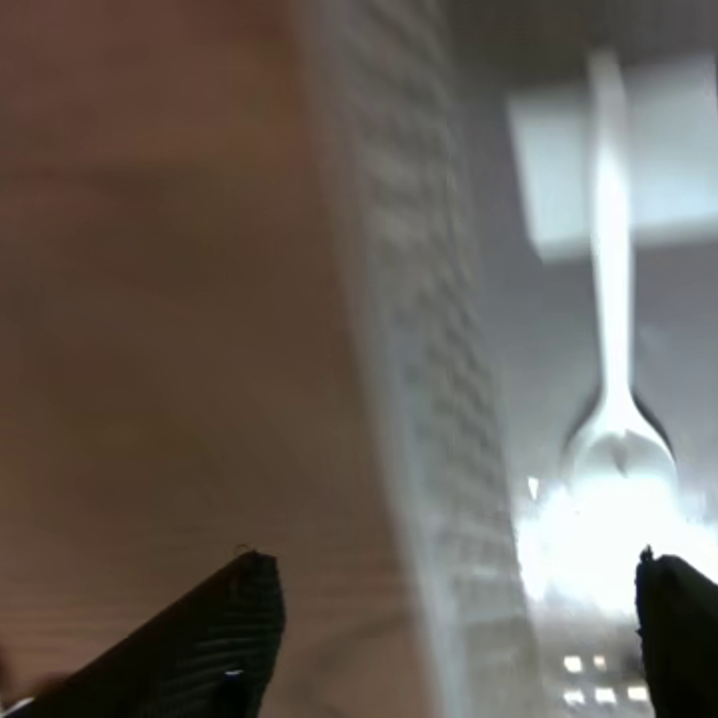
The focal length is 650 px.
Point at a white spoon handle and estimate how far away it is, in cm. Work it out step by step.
Position in the image: (613, 242)
Endpoints: (604, 52), (617, 407)
Size in the image = √((617 − 604)² + (407 − 52)²) = 355 px
Real size ≈ 11.2 cm
Distance = focal length × real size ÷ size in the image = 650 × 11.2 ÷ 355 = 20.5 cm
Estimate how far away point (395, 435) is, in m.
0.236
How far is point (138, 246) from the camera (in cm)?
23.6
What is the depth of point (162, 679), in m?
0.066
